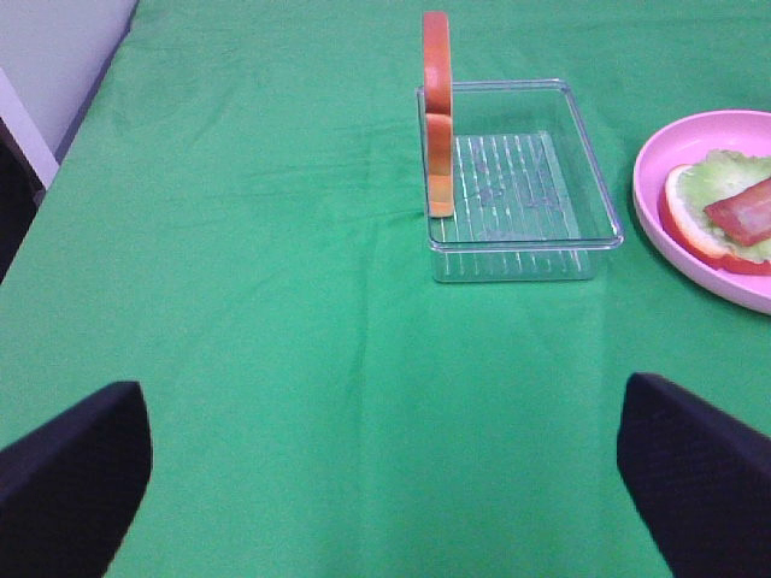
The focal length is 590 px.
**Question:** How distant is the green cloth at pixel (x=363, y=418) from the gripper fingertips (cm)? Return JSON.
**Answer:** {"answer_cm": 27.0}

